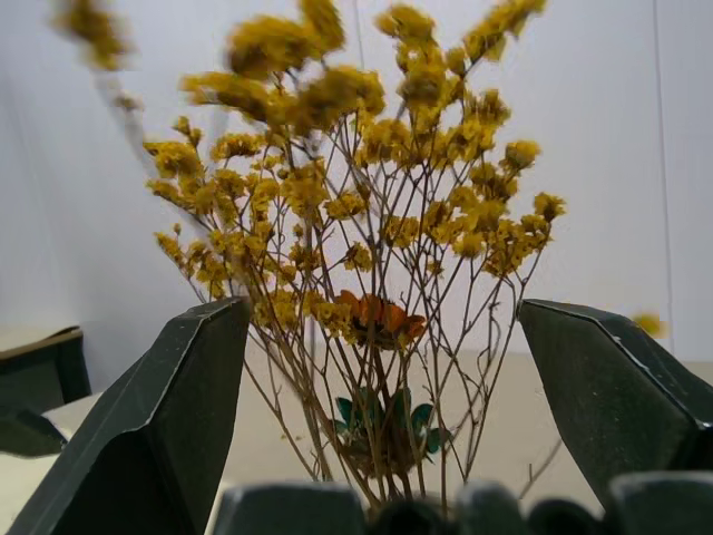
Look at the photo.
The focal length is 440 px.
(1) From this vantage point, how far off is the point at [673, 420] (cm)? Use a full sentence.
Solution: From the viewpoint of this photo, the point at [673, 420] is 6.0 cm away.
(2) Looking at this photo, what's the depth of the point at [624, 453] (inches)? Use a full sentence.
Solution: The point at [624, 453] is at a depth of 2.7 in.
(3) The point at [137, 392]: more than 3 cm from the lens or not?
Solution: Yes
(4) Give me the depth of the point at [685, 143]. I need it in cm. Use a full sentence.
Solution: The z-distance from the camera to the point at [685, 143] is 51.1 cm.
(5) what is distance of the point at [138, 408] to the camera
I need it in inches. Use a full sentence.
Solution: Seen from the camera, the point at [138, 408] lies at a depth of 2.4 in.
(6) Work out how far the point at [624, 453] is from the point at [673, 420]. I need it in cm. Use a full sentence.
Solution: The real-world distance between the point at [624, 453] and the point at [673, 420] is approximately 1.3 cm.
